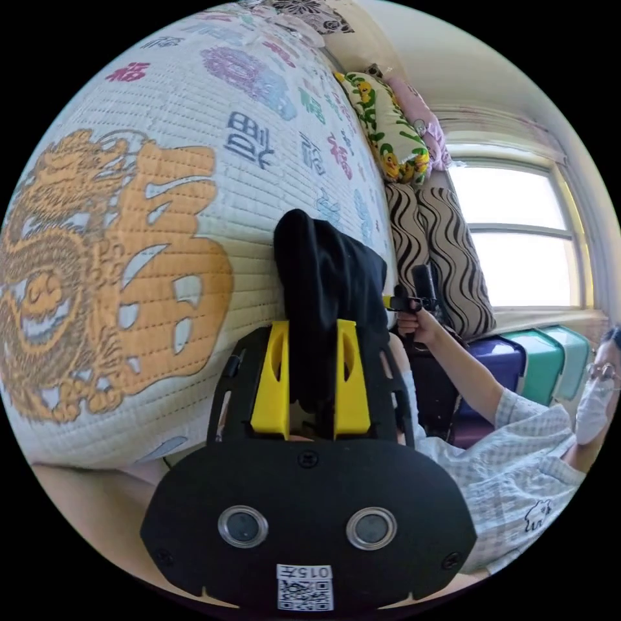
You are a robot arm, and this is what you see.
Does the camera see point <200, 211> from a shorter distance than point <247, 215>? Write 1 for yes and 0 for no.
1
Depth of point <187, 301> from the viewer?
10.1 cm
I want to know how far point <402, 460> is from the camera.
4.3 cm
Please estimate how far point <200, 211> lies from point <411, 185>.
151.8 cm
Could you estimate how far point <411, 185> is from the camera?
102.0 cm
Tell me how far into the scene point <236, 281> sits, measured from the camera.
13.5 cm
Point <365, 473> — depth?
4.1 cm
